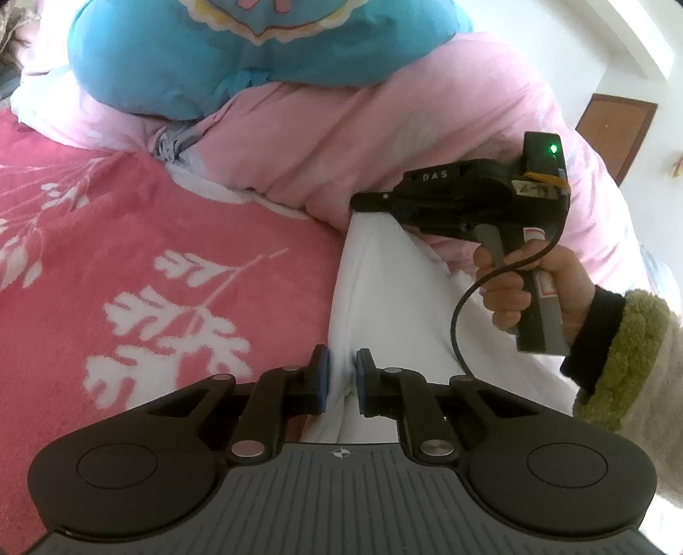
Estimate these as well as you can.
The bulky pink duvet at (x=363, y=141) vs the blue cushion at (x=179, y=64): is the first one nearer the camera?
no
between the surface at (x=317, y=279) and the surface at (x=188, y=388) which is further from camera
the surface at (x=317, y=279)
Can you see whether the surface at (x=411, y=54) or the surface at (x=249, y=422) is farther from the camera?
the surface at (x=411, y=54)
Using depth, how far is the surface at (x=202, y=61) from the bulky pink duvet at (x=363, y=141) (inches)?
about 5.8 inches
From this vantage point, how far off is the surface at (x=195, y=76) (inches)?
about 7.4 inches
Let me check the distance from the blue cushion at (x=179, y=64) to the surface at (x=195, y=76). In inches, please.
about 0.7 inches
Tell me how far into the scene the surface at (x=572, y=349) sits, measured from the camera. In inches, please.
about 7.7 inches
